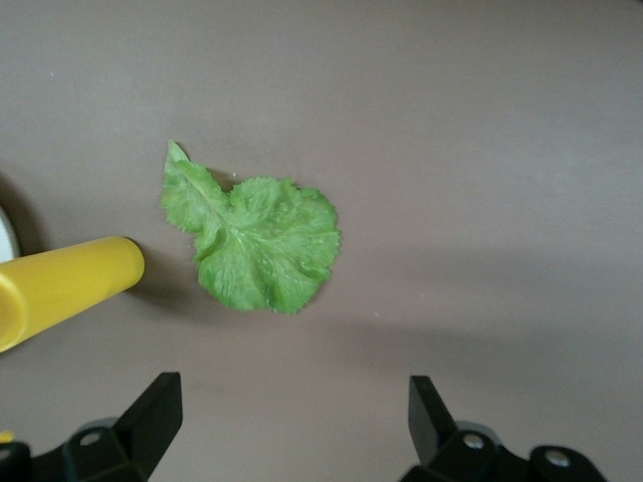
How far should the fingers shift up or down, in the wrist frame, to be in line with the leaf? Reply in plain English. To line the gripper up with the leaf in its own frame, it must move 47 mm up.
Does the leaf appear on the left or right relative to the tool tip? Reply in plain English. For alignment with the leaf, the direction of travel is left.
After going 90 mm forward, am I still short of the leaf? Yes
